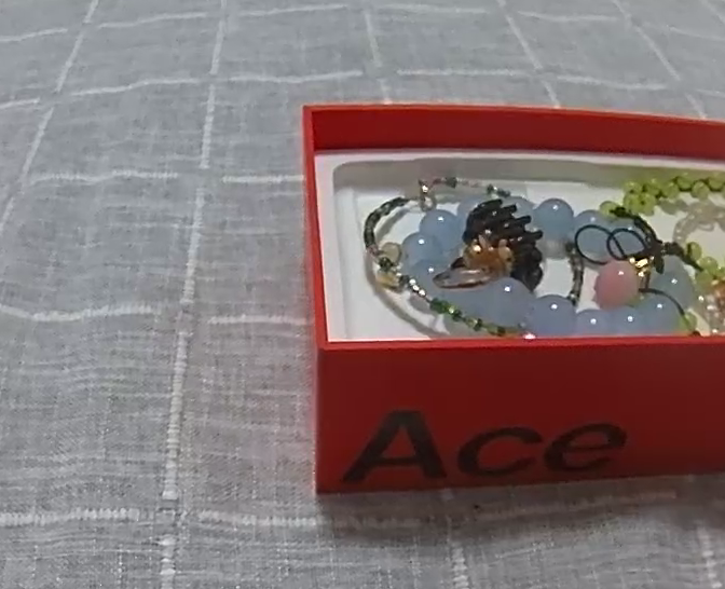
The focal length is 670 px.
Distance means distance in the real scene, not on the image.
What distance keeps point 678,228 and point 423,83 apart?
0.488 feet

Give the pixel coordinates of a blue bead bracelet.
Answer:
(543, 307)

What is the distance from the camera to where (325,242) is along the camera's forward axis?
0.671 feet

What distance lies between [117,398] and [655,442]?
0.143 metres

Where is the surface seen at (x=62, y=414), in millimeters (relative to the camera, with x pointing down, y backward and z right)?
(32, -200, -82)

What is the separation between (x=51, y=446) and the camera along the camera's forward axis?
192 mm

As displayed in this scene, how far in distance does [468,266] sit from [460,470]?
0.051 metres

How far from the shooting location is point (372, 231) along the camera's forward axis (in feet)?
0.680

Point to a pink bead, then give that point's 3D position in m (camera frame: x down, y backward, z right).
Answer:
(617, 284), at (-0.004, -0.195, 0.066)

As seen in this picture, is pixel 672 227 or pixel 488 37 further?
pixel 488 37

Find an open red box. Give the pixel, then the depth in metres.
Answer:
[618,399], 0.173 metres

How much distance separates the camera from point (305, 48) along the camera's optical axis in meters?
0.348

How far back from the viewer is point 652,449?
187mm

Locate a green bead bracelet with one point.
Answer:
[694,194]

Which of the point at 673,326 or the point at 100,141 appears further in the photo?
the point at 100,141

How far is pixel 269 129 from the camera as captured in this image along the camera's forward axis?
0.299 metres

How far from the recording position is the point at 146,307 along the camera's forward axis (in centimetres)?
22.9

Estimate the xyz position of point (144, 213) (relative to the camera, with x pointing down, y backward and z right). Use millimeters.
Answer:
(-29, -260, -74)

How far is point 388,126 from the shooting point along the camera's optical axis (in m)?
0.224

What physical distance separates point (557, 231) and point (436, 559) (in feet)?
0.305

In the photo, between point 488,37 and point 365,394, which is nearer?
point 365,394
